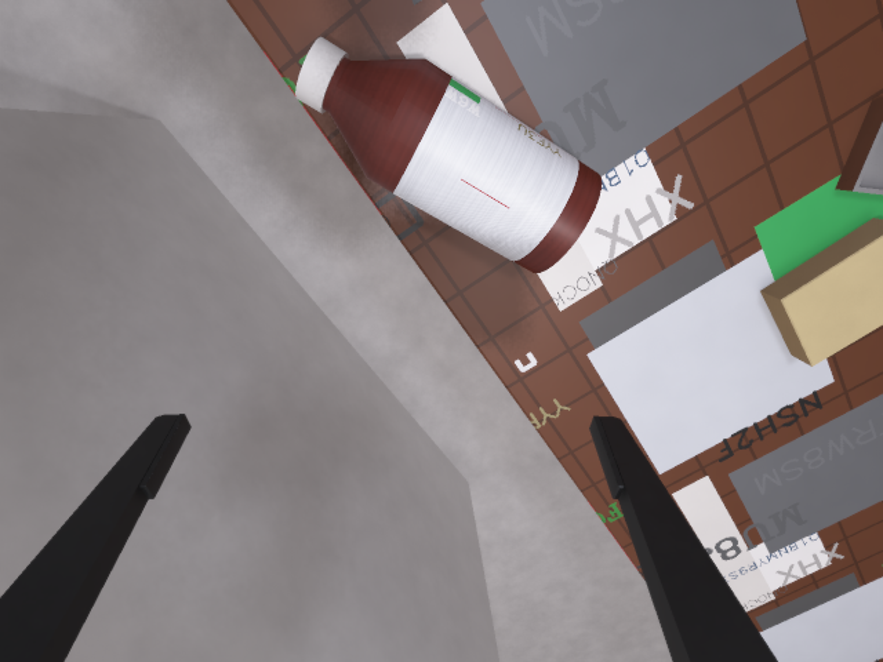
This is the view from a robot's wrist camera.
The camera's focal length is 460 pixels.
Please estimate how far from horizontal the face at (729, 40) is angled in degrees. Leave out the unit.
0
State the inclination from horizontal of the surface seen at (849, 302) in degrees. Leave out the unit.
0
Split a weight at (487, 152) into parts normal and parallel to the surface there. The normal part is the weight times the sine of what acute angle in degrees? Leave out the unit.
73
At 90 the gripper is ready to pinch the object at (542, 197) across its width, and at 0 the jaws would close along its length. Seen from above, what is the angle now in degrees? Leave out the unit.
29
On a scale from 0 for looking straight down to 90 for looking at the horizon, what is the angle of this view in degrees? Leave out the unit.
23
